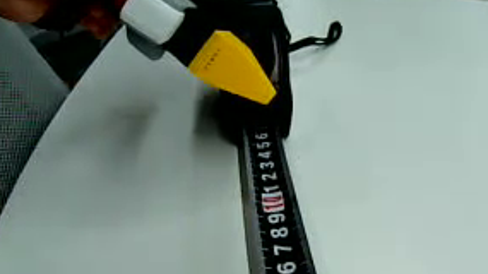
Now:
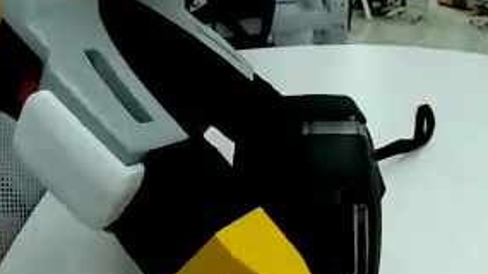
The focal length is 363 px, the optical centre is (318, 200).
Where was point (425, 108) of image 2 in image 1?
[336, 24]
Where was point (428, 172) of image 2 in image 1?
[337, 57]
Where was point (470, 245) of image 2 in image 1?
[362, 89]
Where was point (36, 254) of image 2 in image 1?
[65, 135]
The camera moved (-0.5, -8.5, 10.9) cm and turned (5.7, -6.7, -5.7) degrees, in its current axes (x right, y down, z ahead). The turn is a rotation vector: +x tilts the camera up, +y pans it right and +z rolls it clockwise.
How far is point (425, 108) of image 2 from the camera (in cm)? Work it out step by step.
In image 1: (336, 24)
Lens distortion: too large to triangulate
Depth ≈ 27.9 cm
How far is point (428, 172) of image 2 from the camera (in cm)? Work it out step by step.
In image 1: (337, 57)
Lens distortion: too large to triangulate
Depth ≈ 24.5 cm
